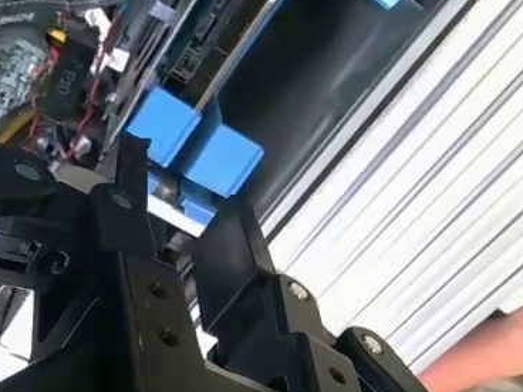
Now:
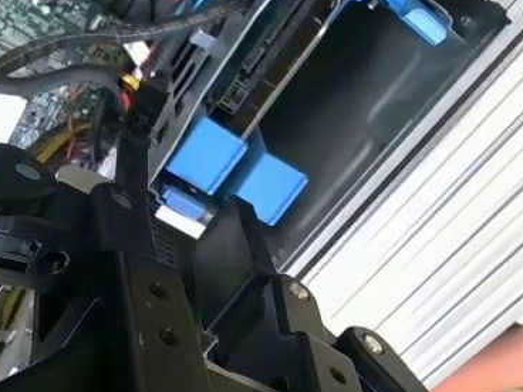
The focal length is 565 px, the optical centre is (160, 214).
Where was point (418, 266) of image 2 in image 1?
[397, 251]
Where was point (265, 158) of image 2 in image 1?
[220, 129]
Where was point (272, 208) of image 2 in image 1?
[229, 180]
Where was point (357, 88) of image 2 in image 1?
[321, 62]
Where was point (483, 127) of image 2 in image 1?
[461, 108]
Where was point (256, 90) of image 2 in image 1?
[209, 58]
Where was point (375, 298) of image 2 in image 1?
[355, 285]
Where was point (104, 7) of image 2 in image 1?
out of view
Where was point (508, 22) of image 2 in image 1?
out of view
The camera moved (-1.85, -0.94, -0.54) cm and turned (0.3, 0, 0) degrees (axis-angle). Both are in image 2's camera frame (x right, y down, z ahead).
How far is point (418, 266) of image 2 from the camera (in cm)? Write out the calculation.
Match in image 1: (397, 251)
Lens distortion: small
Without the rotation = (397, 251) rotated by (-0.3, 0, 0) degrees = (397, 254)
Parallax in x = 397 - 418 = -21 px
Pixels from centre = 397 - 160 = 237 px
Depth = (focal length * move right - pixels from centre * move ahead) / parallax = (565 * (-1.85) - 237 * (-0.54)) / (-21) = (-1045.25 - (-127.98)) / (-21) = -917.27 / (-21) = 43.7 cm
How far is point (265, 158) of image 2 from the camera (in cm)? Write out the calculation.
Match in image 1: (220, 129)
Lens distortion: small
Without the rotation = (220, 129) rotated by (-0.3, 0, 0) degrees = (220, 132)
Parallax in x = 220 - 265 = -45 px
Pixels from centre = 220 - 160 = 60 px
Depth = (focal length * move right - pixels from centre * move ahead) / parallax = (565 * (-1.85) - 60 * (-0.54)) / (-45) = (-1045.25 - (-32.4)) / (-45) = -1012.85 / (-45) = 22.5 cm
